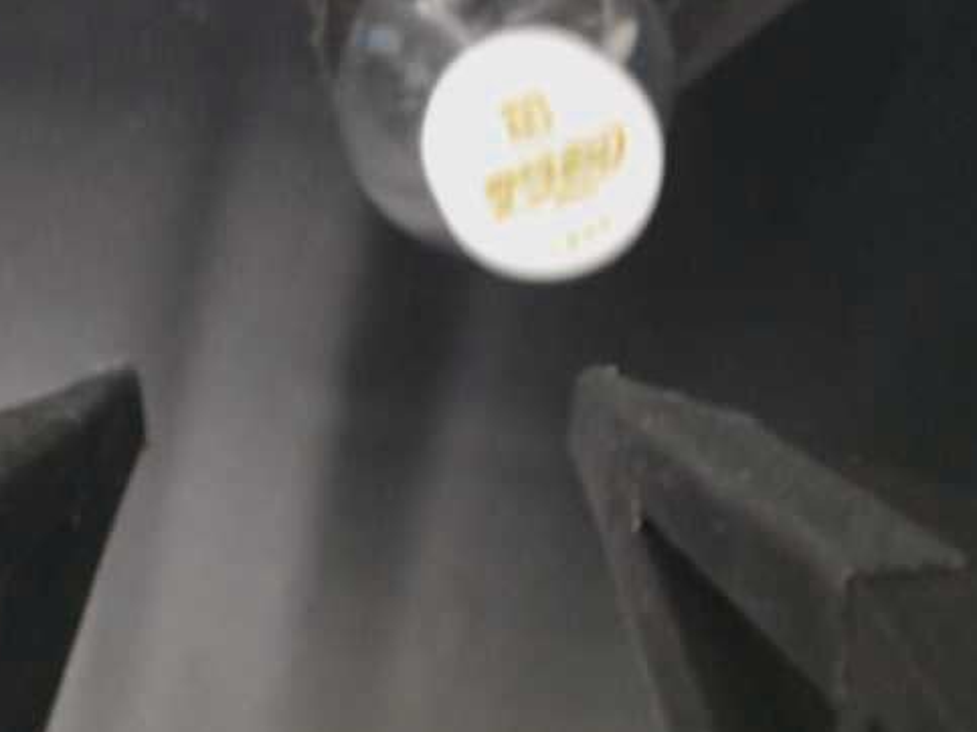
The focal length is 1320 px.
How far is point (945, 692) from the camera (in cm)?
7.7
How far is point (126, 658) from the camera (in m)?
0.425
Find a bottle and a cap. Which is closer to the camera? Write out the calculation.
Bottle: pixel (407, 35), depth ≈ 24.1 cm
Cap: pixel (541, 154), depth ≈ 18.0 cm
Depths: 18.0 < 24.1
Closer: cap
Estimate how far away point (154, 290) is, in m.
0.392
